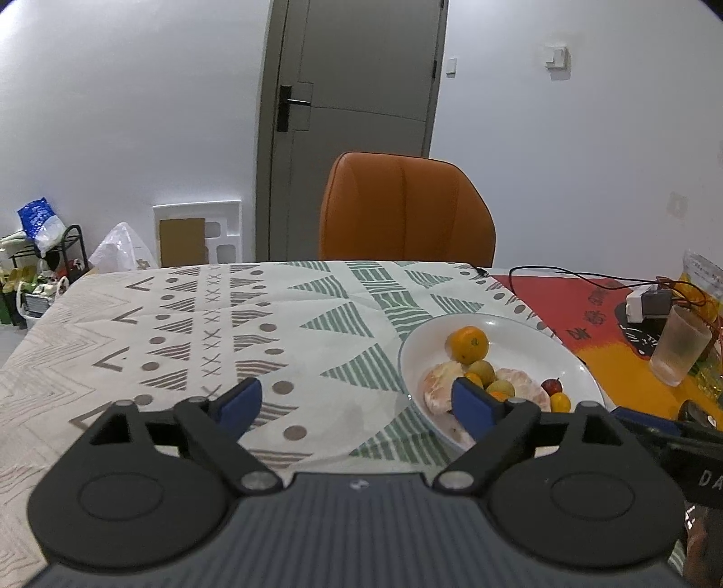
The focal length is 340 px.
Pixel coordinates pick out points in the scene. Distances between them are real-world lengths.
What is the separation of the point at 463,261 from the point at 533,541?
83.7 cm

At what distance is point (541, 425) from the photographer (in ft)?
0.277

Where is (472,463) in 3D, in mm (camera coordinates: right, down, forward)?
(25, 35, 65)

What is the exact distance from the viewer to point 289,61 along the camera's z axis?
4.044 ft

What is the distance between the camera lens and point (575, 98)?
2.374 ft

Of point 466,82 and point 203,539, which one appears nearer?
point 203,539

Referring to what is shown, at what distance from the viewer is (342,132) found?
4.850 ft

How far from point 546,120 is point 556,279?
660 millimetres

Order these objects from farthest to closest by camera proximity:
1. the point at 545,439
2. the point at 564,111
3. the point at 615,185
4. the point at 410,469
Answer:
1. the point at 564,111
2. the point at 615,185
3. the point at 410,469
4. the point at 545,439

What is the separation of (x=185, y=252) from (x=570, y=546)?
5.633ft

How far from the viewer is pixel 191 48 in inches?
41.89

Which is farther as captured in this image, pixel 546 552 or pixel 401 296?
pixel 401 296

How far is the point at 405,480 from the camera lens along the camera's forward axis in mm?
59

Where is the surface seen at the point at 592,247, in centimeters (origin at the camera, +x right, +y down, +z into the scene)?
(67.6, -15.7, 79.2)

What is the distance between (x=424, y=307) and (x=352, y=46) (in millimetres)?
1485

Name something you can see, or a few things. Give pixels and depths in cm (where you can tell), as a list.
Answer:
- charger [641,305]: 45.4 cm
- plastic cup [680,346]
- peeled citrus [441,385]: 25.9 cm
- orange chair [407,213]: 79.9 cm
- plate [520,326]: 34.2 cm

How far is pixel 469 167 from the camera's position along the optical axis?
4.381 feet

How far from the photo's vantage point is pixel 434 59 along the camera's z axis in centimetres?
137.7
